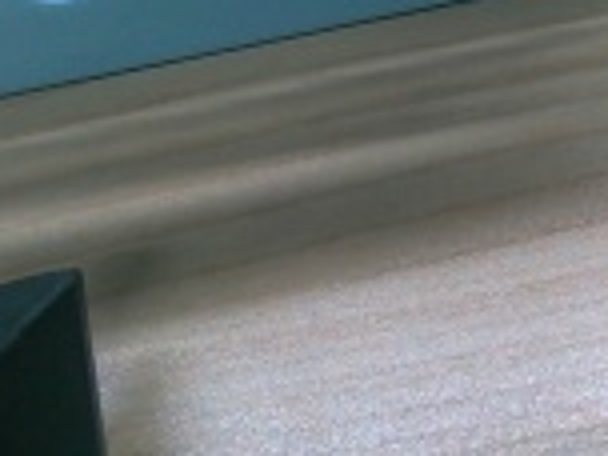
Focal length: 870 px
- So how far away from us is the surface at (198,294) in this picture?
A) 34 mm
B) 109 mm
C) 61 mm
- B
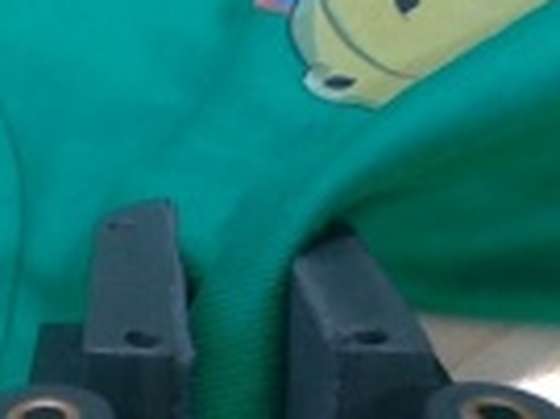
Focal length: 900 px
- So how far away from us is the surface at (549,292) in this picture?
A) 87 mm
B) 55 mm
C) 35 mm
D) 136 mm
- D
